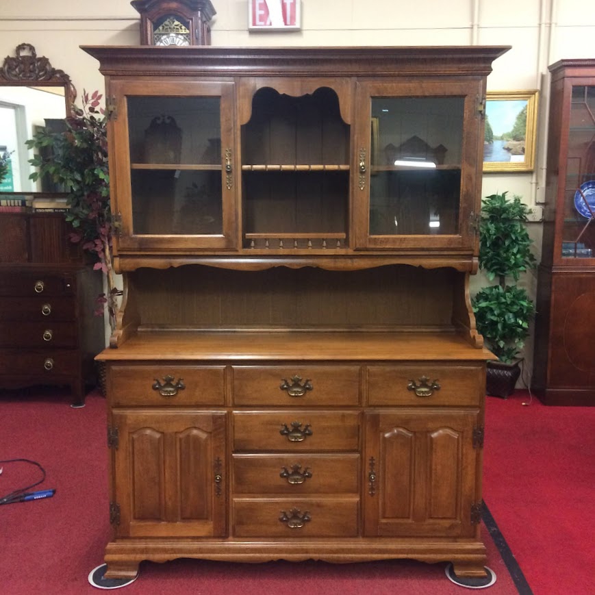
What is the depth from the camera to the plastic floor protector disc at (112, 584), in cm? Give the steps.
Opposite edges: (92, 569), (130, 584)
Real span across the line of sight ≈ 14.4 cm
Apparent span = √((130 - 92)² + (584 - 569)²) = 41 px
Focal length ≈ 580 px
Distance from the camera = focal length · real span / apparent span = 580 · 14.4 / 41 = 203.7 cm
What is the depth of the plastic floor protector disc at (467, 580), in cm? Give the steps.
Opposite edges: (445, 574), (496, 579)
Real span across the line of sight ≈ 18.0 cm
Apparent span = √((496 - 445)² + (579 - 574)²) = 51 px
Distance from the camera = focal length · real span / apparent span = 580 · 18.0 / 51 = 204.7 cm
